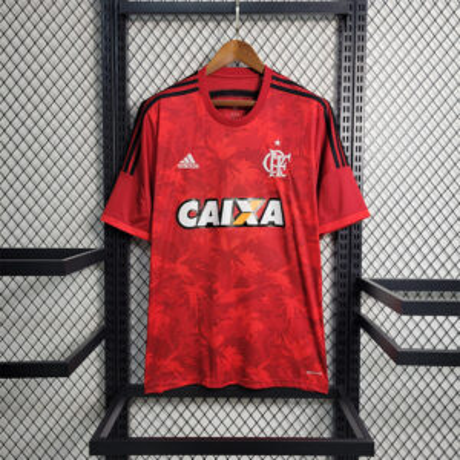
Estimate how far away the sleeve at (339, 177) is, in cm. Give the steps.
Endpoints: (326, 101), (331, 232)
Real size: about 31.7 cm
Apparent size = sqrt((331 - 326)^2 + (232 - 101)^2) = 131 px
Focal length: about 460 px
Distance = focal length * real size / apparent size = 460 * 31.7 / 131 = 111.3 cm
